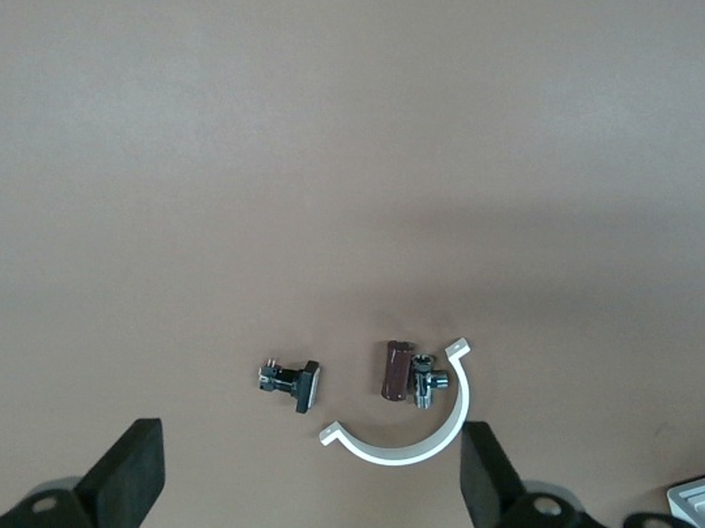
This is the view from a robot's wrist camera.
Query: Is the point at column 33, row 274 less than 100 cm away from where the picture was taken?
1: Yes
2: No
Result: 1
Query: In three-dimensional space, how far apart are the point at column 13, row 80 and the point at column 201, row 117?
1: 8.9 cm
2: 19.1 cm
3: 87.5 cm
4: 40.8 cm
Result: 2
Query: Work out how far the point at column 517, row 76 is from the camera's viewpoint.
1: 51.7 cm
2: 32.5 cm
Result: 1
Query: Compute the depth of the point at column 201, row 117 in camera coordinates.
1: 51.3 cm
2: 89.8 cm
Result: 1
Query: camera to the point at column 492, row 219 distance pls
1: 34.1 cm
2: 54.7 cm
Result: 2
Query: depth from camera for the point at column 13, row 80
1: 70.6 cm
2: 49.7 cm
Result: 2
Query: What's the camera's distance to the point at column 346, row 257?
1: 54.9 cm
2: 110.2 cm
Result: 1
Query: how far away is the point at column 239, row 204 from the camera in this shot
1: 88.8 cm
2: 53.2 cm
Result: 2
